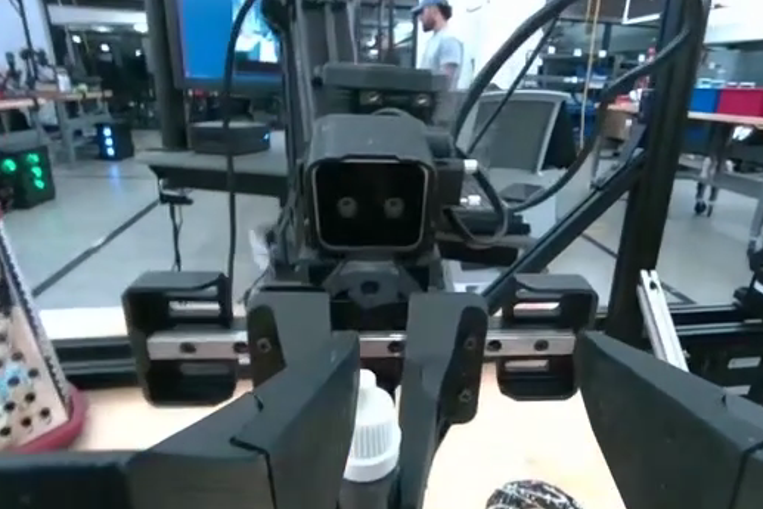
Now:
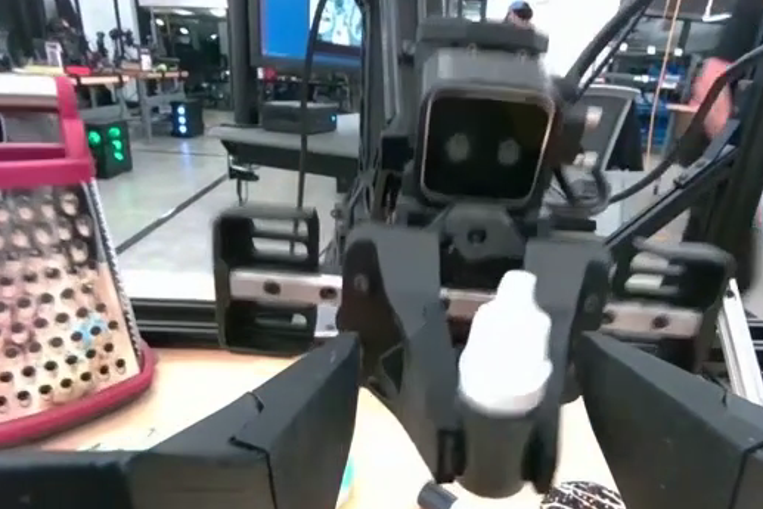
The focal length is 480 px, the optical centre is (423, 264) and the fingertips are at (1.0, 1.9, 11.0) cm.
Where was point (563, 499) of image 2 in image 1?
[506, 500]
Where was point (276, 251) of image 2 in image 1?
[192, 309]
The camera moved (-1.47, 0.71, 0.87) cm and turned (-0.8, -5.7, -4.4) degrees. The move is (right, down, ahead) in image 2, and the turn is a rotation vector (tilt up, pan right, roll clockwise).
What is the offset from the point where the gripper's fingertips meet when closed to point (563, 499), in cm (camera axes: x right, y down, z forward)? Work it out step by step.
Match in image 1: (506, 500)
Lens distortion: small
Without the rotation = (506, 500) rotated by (0.8, 5.7, 4.4) degrees = (537, 504)
Shift in x = 537 − 563 = -26 px
Pixels from centre = 537 − 423 = 114 px
Depth = (focal length × move right − pixels from centre × move ahead) / shift = (480 × (-1.47) − 114 × 0.87) / (-26) = (-705.6 − 99.18) / (-26) = -804.78 / (-26) = 31.0 cm
Right of the camera = (x − centre x) × depth / focal length = (563 − 423) × 31.0 / 480 = 9.0 cm
Down from the camera = (y − centre y) × depth / focal length = (499 − 264) × 31.0 / 480 = 15.2 cm
Offset = (right, down, depth) − fingertips = (9.0, 15.2, 31.0) − (1.0, 1.9, 11.0) = (8.0, 13.3, 20.0) cm
Would the fingertips close on that exact spot? no
